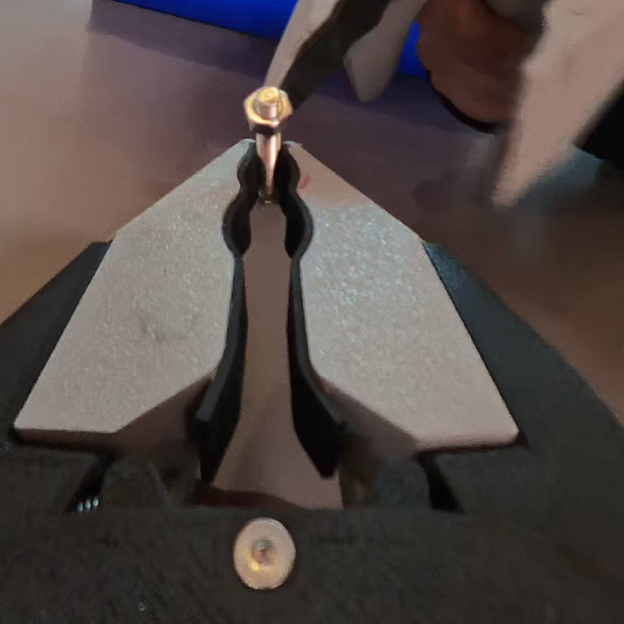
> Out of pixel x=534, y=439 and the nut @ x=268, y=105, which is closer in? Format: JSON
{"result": "pixel x=534, y=439"}
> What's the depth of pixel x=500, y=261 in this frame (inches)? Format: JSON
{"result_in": 10.1}
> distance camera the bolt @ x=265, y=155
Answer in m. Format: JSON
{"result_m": 0.119}
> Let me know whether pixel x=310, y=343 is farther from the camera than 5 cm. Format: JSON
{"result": true}
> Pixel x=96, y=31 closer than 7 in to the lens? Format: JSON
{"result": false}
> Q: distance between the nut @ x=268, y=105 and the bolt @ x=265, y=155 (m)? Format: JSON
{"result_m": 0.014}
